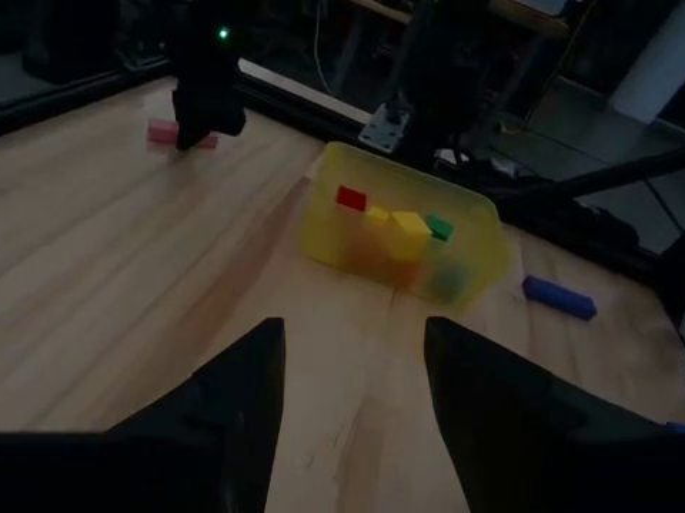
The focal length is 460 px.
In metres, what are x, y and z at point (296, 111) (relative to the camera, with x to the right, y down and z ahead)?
(-0.065, -0.200, 0.638)

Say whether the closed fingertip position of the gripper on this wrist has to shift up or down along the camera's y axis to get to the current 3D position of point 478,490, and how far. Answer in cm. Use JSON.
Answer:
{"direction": "down", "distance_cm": 2.1}

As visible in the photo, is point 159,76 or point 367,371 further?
point 159,76

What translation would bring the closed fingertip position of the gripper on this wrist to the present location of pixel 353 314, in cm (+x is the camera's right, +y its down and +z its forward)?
(0.4, 2.8, 27.6)

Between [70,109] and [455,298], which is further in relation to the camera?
[70,109]

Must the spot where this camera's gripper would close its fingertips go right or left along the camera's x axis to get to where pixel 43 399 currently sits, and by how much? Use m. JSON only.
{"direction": "left", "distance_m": 0.170}

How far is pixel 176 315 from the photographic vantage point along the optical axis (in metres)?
0.32

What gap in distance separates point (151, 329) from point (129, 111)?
0.33 metres

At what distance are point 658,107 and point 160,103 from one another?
4.86 meters

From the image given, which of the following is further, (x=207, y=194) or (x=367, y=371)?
(x=207, y=194)

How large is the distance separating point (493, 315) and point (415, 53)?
341 mm

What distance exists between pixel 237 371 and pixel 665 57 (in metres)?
5.10

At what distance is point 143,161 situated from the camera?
1.479 ft

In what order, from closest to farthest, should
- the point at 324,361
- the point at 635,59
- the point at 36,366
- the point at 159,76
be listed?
the point at 36,366, the point at 324,361, the point at 159,76, the point at 635,59

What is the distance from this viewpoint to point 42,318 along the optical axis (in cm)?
28.1

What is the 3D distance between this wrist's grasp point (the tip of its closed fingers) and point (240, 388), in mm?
45

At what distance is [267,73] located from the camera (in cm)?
75.6

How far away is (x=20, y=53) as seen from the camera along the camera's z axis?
2280 mm

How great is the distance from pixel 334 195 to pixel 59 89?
1.035 ft

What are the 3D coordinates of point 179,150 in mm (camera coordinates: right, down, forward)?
(-177, -115, 490)

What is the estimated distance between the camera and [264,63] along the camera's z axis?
2.99m

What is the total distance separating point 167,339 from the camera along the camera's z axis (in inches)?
11.93

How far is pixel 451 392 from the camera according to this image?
90mm

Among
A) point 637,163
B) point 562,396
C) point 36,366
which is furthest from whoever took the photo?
point 637,163

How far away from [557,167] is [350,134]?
2905 mm

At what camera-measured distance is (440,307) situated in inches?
17.14

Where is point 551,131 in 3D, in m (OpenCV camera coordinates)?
(1.638, -0.982, 3.728)
